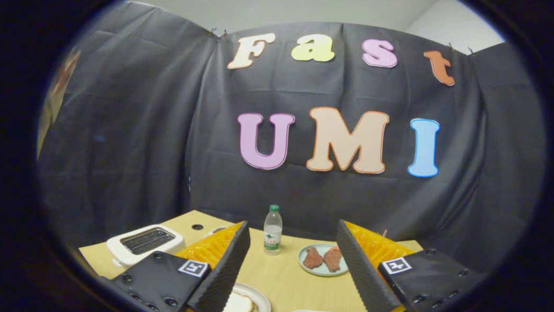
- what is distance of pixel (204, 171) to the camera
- 90.6 centimeters
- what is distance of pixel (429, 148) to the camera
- 52.2 centimeters
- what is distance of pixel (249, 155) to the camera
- 80.1 centimeters
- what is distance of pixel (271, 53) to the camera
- 74.3 centimeters
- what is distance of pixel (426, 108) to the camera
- 51.9 centimeters
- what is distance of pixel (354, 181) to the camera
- 65.3 centimeters
